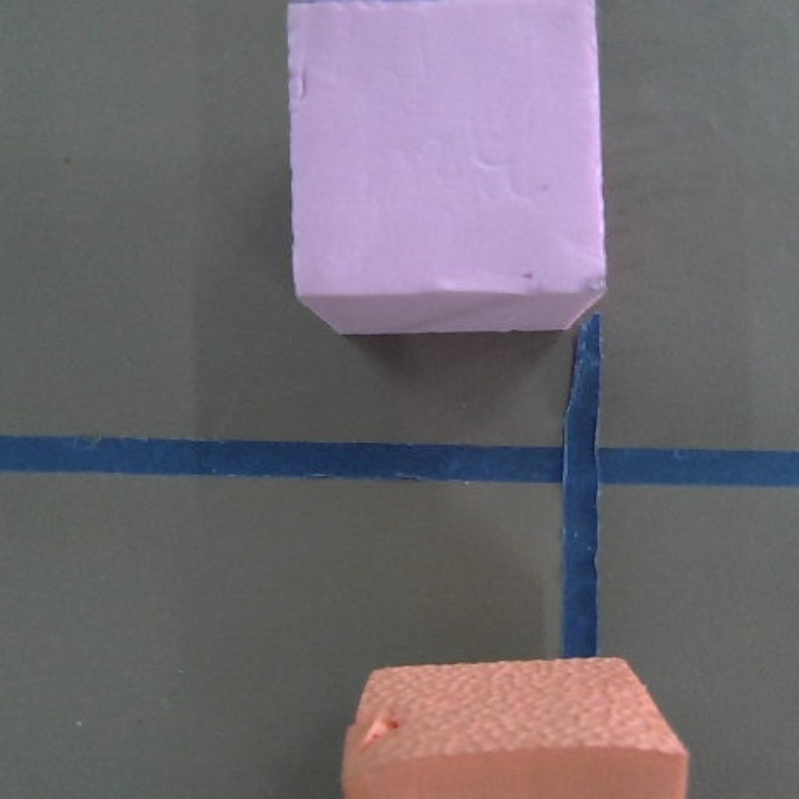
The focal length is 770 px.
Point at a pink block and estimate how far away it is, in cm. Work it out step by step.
Location: (448, 162)
Edges: (291, 169), (599, 162)
Size in the image = sqrt((599 - 291)^2 + (169 - 162)^2) = 308 px
True size: about 6.2 cm
Depth = focal length * true size / size in the image = 770 * 6.2 / 308 = 15.5 cm
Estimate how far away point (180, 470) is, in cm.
21.1
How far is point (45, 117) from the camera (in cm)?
21.6
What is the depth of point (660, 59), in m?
0.217
